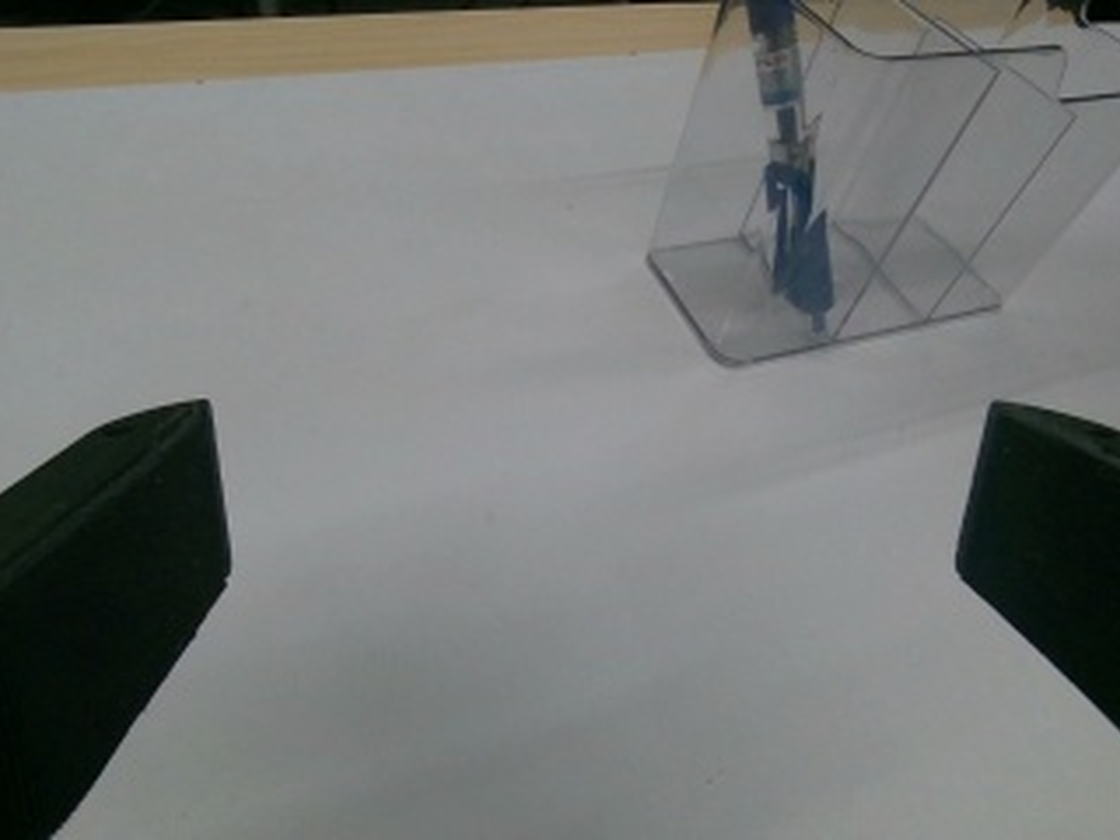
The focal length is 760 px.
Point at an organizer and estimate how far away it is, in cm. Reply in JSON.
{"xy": [911, 131], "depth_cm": 18.6}
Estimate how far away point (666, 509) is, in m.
0.207
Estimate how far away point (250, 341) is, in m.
0.225
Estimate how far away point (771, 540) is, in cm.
20.5
